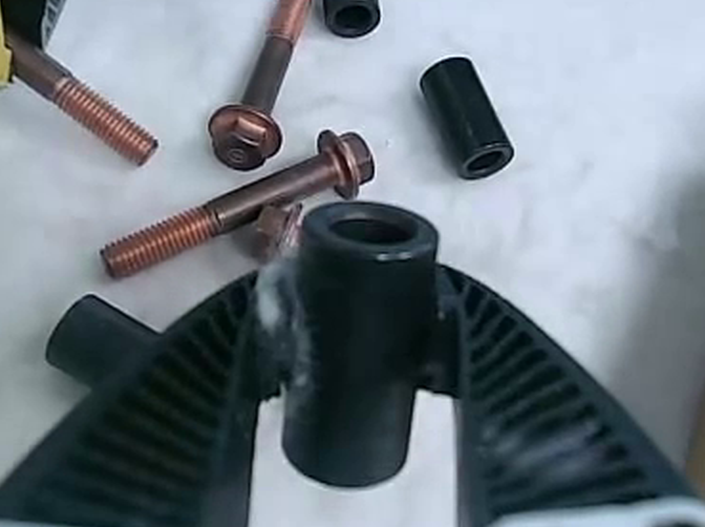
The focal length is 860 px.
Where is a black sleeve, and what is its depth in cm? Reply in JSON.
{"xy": [352, 356], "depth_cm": 11.9}
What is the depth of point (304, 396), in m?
0.123
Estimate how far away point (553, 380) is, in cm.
10.4
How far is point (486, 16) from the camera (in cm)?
31.0
